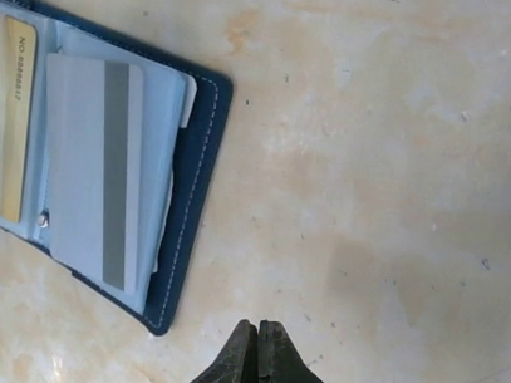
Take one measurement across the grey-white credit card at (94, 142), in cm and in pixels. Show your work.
True size: about 8.7 cm
Edges: (94, 59), (94, 281)
Size in pixels = 281 - 59 = 222 px
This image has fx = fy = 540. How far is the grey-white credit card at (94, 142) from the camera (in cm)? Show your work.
Distance from the camera = focal length * true size / size in pixels = 540 * 8.7 / 222 = 21.2 cm
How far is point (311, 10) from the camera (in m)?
0.16
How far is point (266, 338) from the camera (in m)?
0.13
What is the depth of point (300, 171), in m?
0.17
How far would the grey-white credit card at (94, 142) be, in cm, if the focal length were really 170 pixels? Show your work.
Distance from the camera = focal length * true size / size in pixels = 170 * 8.7 / 222 = 6.7 cm
